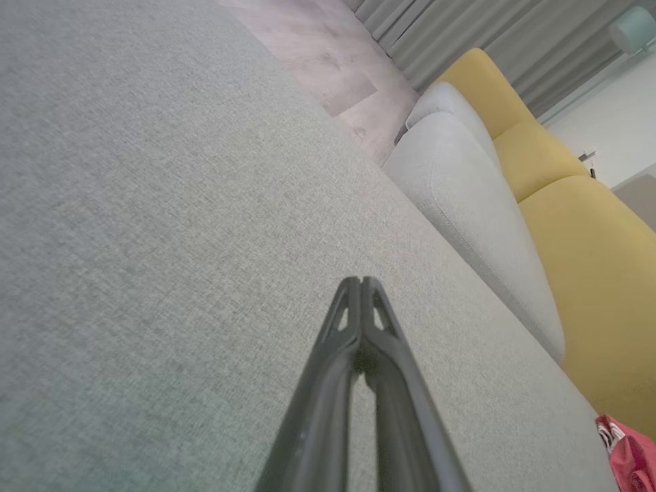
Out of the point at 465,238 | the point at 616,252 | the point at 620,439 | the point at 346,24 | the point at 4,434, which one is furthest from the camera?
the point at 346,24

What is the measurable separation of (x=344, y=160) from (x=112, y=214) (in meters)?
0.219

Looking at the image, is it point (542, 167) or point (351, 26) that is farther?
point (351, 26)

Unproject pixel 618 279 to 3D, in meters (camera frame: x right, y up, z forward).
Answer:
(0.788, -0.089, 0.825)

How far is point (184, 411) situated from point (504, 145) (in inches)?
100.74

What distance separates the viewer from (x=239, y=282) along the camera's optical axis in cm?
16.4

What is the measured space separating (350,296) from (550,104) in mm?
3882

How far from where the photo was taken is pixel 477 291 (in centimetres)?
37.9

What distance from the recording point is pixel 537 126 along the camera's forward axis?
7.010 ft

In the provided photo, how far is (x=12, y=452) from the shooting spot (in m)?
0.091

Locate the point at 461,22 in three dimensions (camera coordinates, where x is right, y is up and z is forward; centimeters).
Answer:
(119.9, 202.1, 294.8)

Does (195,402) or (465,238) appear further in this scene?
(465,238)

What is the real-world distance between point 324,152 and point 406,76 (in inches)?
137.16

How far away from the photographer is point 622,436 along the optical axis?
1.333 feet

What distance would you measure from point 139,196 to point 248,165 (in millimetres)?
75

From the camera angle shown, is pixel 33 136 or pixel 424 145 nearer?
pixel 33 136

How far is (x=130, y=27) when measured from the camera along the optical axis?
226 millimetres

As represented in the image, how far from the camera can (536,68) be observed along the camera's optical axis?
9.613 feet

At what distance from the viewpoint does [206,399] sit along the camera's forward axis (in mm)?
128

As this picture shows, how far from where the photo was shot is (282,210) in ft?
0.700

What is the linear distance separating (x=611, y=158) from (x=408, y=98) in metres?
1.596

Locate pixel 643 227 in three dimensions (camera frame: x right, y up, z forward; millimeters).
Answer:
(992, 60, 948)

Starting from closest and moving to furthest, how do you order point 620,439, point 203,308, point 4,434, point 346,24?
point 4,434, point 203,308, point 620,439, point 346,24
